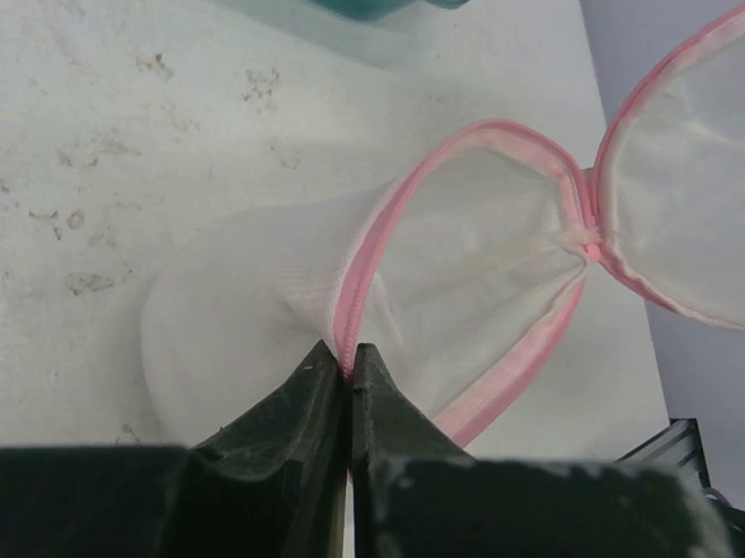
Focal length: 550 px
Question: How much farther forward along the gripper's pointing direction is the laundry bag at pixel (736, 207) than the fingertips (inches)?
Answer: 4.1 in

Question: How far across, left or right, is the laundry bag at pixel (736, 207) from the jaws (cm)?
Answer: 16.9 cm to the right

